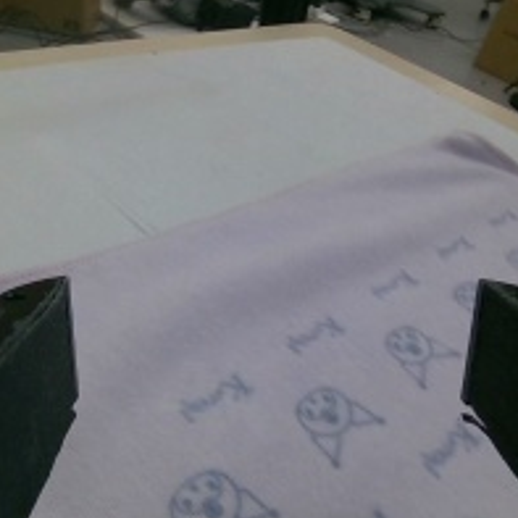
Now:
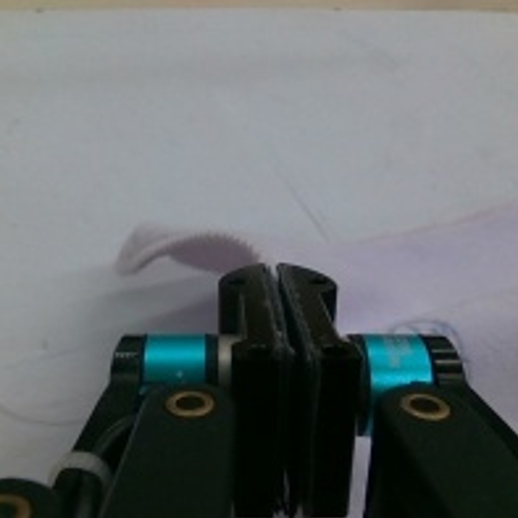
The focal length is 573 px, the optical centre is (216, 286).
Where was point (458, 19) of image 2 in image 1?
[270, 47]
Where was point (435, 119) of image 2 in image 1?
[256, 130]
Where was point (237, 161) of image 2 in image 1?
[63, 193]
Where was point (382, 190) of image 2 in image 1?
[211, 196]
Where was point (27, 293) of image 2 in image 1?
out of view
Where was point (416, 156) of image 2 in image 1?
[242, 162]
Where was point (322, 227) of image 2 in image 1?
[153, 237]
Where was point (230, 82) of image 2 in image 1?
[50, 127]
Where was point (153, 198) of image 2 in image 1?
out of view
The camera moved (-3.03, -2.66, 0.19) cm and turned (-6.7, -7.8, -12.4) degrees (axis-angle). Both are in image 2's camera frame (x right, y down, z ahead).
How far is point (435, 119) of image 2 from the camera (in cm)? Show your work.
In image 1: (256, 130)
Lens distortion: small
Corrected for the turn = (256, 130) rotated by (6.7, 7.8, 12.4) degrees = (381, 73)
Shift in x = 381 - 435 = -54 px
Pixels from centre = 381 - 216 = 165 px
Depth = (focal length * move right - pixels from centre * move ahead) / shift = (573 * (-3.03) - 165 * 0.19) / (-54) = (-1736.19 - 31.35) / (-54) = -1767.54 / (-54) = 32.7 cm
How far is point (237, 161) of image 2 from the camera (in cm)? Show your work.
In image 1: (63, 193)
Lens distortion: small
Corrected for the turn = (63, 193) rotated by (6.7, 7.8, 12.4) degrees = (171, 103)
Shift in x = 171 - 237 = -66 px
Pixels from centre = 171 - 216 = -45 px
Depth = (focal length * move right - pixels from centre * move ahead) / shift = (573 * (-3.03) - (-45) * 0.19) / (-66) = (-1736.19 - (-8.55)) / (-66) = -1727.64 / (-66) = 26.2 cm
